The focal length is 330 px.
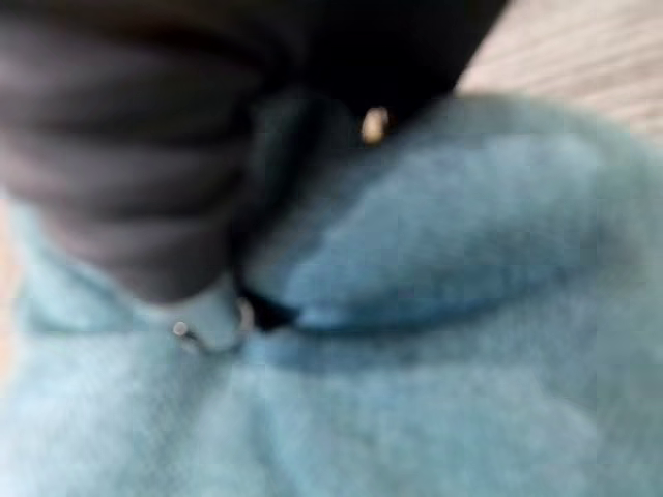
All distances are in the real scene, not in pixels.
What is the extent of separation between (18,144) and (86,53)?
0.034 meters

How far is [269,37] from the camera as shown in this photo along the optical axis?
8.1 centimetres

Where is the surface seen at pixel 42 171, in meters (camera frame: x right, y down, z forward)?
(-0.071, -0.024, 0.085)

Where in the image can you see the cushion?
(435, 310)

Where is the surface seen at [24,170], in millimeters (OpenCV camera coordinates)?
(-76, -24, 85)

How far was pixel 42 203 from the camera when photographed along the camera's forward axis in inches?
3.64

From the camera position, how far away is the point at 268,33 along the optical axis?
3.17 inches

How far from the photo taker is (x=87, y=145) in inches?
3.19

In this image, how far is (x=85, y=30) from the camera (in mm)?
62

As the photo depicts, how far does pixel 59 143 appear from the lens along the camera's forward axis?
80 mm

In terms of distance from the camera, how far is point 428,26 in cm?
8.0

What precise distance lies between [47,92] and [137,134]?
0.060 feet

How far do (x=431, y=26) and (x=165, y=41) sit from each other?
0.062 metres

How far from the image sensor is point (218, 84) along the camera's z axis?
8.1cm
